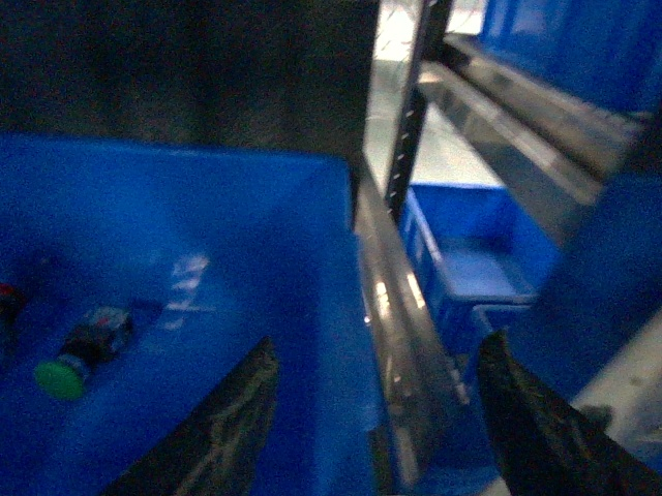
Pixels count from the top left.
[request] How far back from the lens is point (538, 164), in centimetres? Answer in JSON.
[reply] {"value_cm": 36.8}
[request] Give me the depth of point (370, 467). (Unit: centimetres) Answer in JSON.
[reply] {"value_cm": 14.5}
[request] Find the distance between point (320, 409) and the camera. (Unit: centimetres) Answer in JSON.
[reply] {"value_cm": 15.1}
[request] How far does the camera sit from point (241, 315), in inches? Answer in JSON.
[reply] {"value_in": 15.8}
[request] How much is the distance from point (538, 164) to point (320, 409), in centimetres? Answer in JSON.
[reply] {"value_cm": 31.7}
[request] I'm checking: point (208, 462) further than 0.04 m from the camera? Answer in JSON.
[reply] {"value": true}
